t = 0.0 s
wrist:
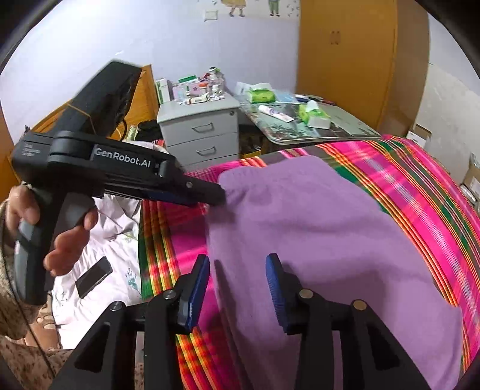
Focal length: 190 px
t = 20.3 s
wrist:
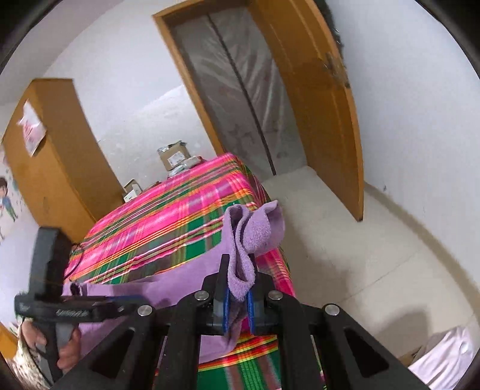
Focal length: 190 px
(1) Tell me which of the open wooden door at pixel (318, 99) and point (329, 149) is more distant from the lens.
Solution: point (329, 149)
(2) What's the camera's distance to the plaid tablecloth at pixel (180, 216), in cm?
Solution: 41.5 centimetres
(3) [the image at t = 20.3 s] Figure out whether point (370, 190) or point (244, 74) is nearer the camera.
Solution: point (370, 190)
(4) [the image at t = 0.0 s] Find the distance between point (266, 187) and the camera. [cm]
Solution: 17.5 centimetres
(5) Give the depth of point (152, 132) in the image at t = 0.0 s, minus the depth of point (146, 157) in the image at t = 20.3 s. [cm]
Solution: -52.3 centimetres
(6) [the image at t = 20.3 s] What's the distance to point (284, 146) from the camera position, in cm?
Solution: 180.6 centimetres
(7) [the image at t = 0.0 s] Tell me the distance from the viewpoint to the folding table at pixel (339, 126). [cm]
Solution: 64.8 centimetres
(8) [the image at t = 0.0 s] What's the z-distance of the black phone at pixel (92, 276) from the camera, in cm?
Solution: 42.2 centimetres
